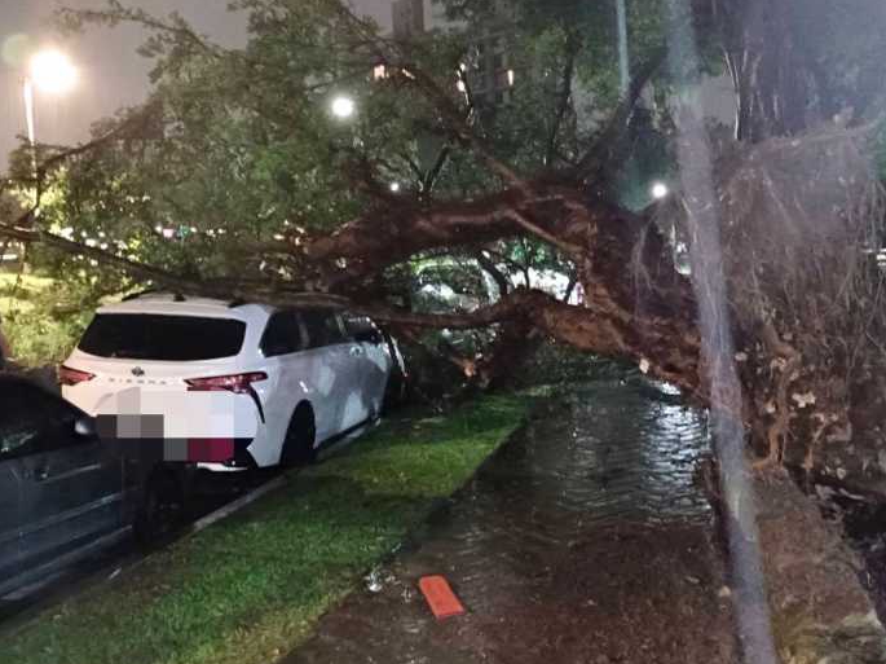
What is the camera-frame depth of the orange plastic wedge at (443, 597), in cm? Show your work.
Edges: (428, 574), (451, 617)
Physical span across the line of sight ≈ 25.0 cm
Apparent span = √((451 − 428)² + (617 − 574)²) = 49 px
Focal length ≈ 1050 px
Depth = focal length × physical span ÷ apparent span = 1050 × 25.0 ÷ 49 = 535.7 cm
